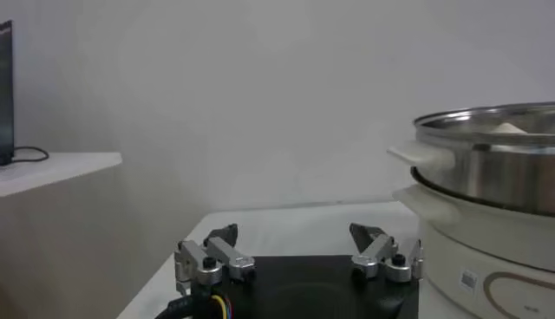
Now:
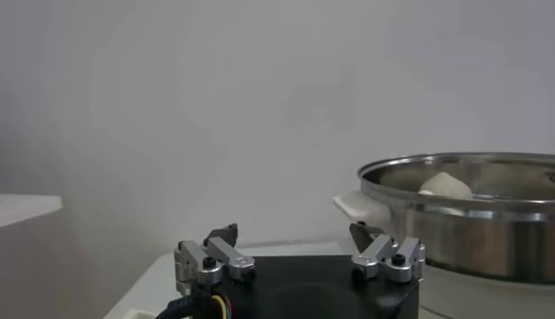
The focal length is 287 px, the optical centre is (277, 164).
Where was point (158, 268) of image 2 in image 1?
[204, 224]
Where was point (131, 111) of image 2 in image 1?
[176, 75]
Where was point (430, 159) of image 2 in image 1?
[494, 112]
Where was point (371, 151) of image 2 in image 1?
[420, 109]
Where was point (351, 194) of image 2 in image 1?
[407, 143]
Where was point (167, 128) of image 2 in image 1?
[211, 91]
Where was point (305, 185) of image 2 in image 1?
[349, 145]
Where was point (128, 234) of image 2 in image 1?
[177, 194]
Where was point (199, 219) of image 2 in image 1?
[242, 181]
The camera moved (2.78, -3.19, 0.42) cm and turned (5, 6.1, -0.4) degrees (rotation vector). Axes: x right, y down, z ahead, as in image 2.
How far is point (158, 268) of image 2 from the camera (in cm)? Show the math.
Match in image 1: (204, 224)
Lens distortion: small
Without the rotation = (204, 224) rotated by (-5, -6.1, 0.4) degrees = (168, 253)
Disparity in y = 253 - 268 = -15 px
Pixels from centre = 253 - 164 = 89 px
Depth = (focal length * move down - pixels from centre * move ahead) / disparity = (287 * (-3.19) - 89 * 0.42) / (-15) = (-915.53 - 37.38) / (-15) = -952.91 / (-15) = 63.5 cm
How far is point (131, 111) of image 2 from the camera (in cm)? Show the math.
Match in image 1: (176, 75)
Lens distortion: small
Without the rotation = (176, 75) rotated by (-5, -6.1, 0.4) degrees = (144, 98)
Disparity in x = 144 - 131 = 13 px
Pixels from centre = 144 - 277 = -133 px
Depth = (focal length * move right - pixels from centre * move ahead) / disparity = (287 * 2.78 - (-133) * 0.42) / 13 = (797.86 - (-55.86)) / 13 = 853.72 / 13 = 65.7 cm
